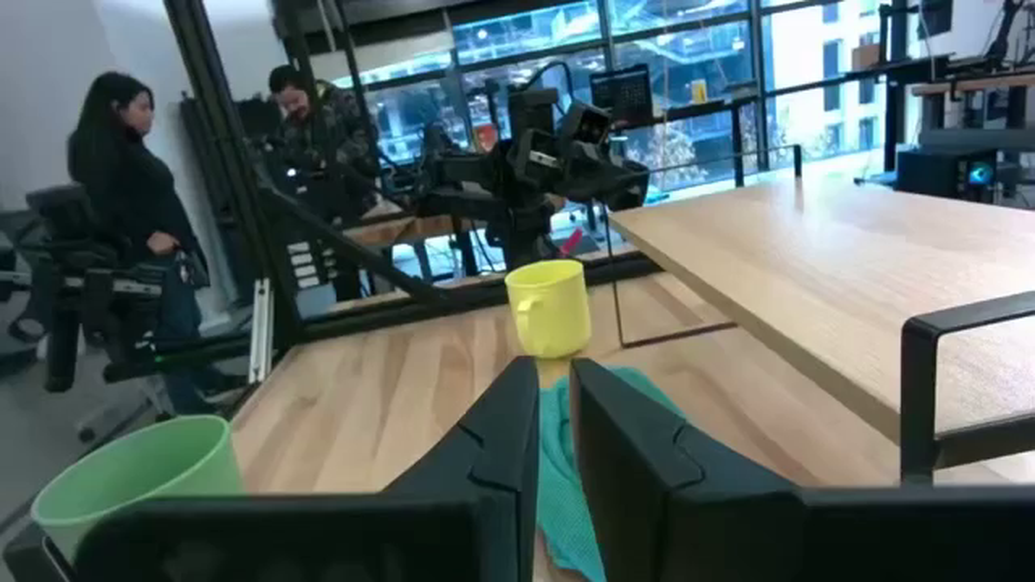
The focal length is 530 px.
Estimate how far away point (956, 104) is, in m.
3.479
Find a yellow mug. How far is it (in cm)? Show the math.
Position in the image: (547, 296)
Endpoints: (513, 315), (587, 303)
Size in pixels = sqrt((587 - 513)**2 + (315 - 303)**2) = 75 px
Physical size ~ 8.0 cm
Distance = focal length * physical size / size in pixels = 530 * 8.0 / 75 = 56.5 cm
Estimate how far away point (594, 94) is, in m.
4.115
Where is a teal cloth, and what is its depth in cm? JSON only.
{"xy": [561, 511], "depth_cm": 31.0}
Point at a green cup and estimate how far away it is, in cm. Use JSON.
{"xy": [167, 461], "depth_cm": 29.6}
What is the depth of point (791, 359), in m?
0.214
